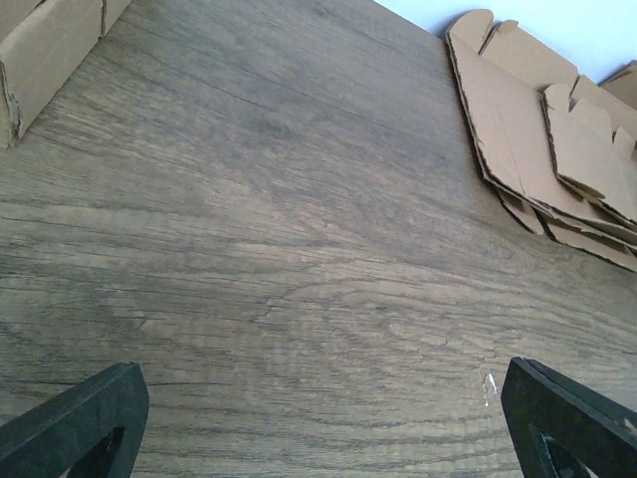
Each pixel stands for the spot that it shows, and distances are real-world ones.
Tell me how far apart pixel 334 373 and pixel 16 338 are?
5.55 inches

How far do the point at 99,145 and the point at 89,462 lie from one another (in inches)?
6.73

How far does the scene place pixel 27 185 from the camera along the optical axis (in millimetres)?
176

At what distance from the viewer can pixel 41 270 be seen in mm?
163

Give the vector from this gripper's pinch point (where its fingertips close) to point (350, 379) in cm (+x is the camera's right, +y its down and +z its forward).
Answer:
(1.5, 3.9, 11.4)

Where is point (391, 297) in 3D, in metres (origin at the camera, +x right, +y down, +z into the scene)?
(0.044, 0.035, 0.251)

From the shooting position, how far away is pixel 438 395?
0.760ft

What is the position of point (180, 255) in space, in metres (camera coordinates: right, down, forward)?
(-0.071, 0.007, 0.196)

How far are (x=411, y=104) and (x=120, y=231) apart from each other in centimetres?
30.3

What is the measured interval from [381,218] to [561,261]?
0.22m

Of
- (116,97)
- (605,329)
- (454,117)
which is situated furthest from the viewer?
(454,117)

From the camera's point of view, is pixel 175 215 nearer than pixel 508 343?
Yes

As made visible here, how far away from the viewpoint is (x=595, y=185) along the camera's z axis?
0.48 metres

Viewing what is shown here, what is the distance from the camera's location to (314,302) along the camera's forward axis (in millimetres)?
221

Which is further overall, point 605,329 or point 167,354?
point 605,329

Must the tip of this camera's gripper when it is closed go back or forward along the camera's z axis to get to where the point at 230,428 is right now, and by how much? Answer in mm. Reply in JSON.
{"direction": "forward", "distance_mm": 74}

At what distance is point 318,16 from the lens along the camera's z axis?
38.2 centimetres

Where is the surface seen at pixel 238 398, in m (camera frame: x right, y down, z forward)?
(-0.038, 0.071, 0.177)

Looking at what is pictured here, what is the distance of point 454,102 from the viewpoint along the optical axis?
43.6 cm

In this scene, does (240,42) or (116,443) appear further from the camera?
(240,42)

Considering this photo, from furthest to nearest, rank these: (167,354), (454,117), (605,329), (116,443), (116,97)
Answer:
(454,117)
(605,329)
(116,97)
(167,354)
(116,443)

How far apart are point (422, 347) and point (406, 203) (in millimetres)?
114

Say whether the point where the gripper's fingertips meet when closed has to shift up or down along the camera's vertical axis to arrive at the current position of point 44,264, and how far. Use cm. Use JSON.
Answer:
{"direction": "up", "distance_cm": 2.5}

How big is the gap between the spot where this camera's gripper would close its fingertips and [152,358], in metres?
0.10

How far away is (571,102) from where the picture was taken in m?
0.58

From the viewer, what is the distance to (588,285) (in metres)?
0.38

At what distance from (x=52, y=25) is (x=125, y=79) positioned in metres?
0.06
